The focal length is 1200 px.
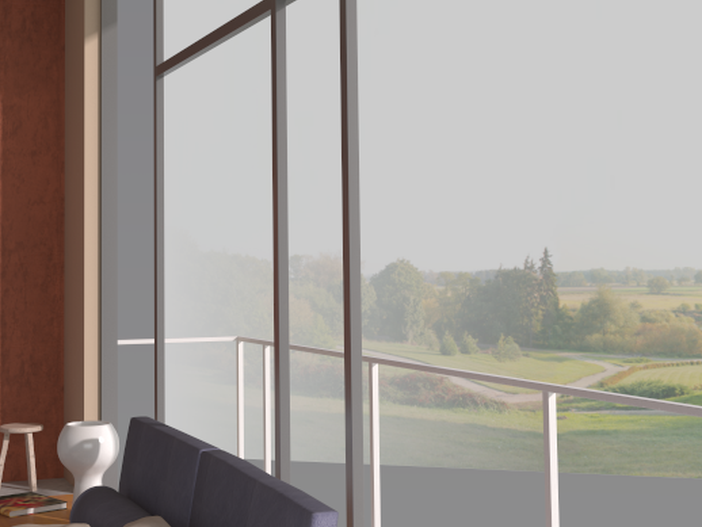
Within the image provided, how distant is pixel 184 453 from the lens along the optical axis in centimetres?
354

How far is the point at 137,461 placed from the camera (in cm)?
398

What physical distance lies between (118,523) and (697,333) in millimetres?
19628

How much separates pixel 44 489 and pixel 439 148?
1724 cm

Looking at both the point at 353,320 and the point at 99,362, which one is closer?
the point at 353,320

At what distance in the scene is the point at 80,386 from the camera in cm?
652

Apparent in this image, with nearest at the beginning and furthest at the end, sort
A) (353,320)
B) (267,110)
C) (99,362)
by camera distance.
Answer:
1. (353,320)
2. (99,362)
3. (267,110)

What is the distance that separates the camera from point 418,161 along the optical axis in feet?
76.3

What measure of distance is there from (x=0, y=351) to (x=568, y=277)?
55.1 ft

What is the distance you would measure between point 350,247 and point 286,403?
708mm

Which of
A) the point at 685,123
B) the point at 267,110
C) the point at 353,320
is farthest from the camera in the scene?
the point at 267,110

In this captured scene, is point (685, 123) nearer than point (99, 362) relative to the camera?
No

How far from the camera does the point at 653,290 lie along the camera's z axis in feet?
72.5

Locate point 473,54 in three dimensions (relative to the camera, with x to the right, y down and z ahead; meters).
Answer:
(2.35, -4.00, 22.96)

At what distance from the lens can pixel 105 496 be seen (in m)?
3.80

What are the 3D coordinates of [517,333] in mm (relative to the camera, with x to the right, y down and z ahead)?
(3083, 1299, 22755)

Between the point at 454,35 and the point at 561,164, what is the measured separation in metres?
3.22

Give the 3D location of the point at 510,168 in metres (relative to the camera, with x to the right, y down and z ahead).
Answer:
(2.99, -1.80, 22.78)

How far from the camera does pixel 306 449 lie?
23.9 metres

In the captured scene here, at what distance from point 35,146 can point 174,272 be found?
17840 millimetres

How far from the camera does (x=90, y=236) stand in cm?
645

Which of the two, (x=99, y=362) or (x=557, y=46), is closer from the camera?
(x=99, y=362)

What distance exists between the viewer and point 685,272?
22.0m
